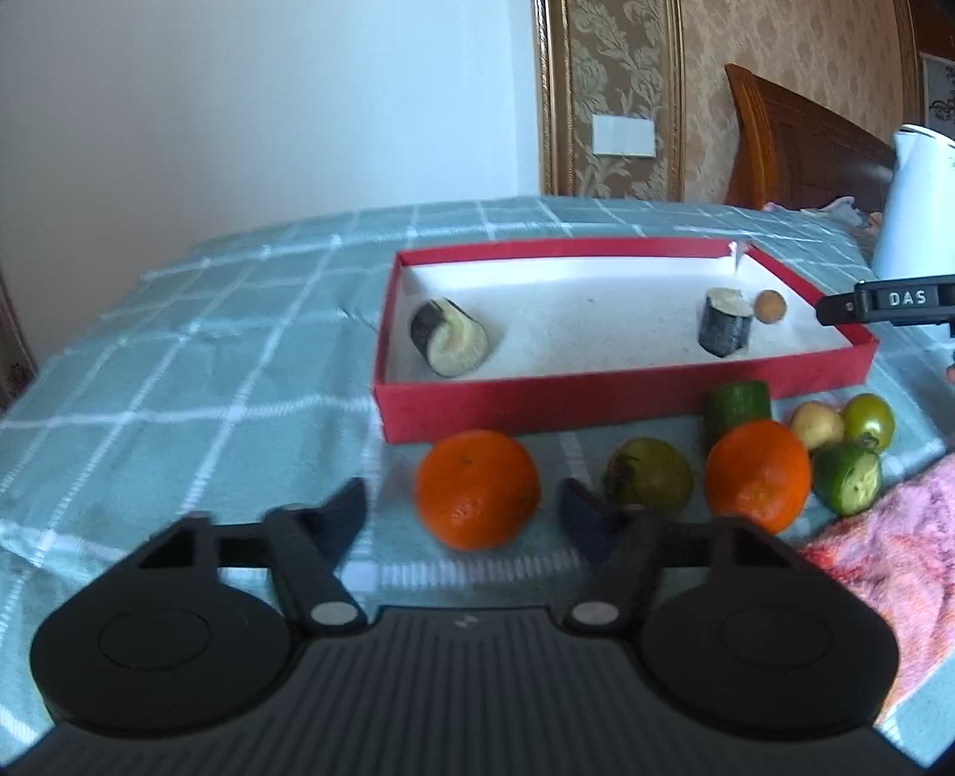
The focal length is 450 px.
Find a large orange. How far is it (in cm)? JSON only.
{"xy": [478, 489], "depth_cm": 13.8}
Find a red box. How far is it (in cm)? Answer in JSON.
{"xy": [621, 393], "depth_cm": 19.0}
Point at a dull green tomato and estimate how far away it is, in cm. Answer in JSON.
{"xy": [648, 475], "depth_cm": 14.2}
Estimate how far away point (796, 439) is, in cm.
12.9
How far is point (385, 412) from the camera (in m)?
0.189
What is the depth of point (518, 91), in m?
0.768
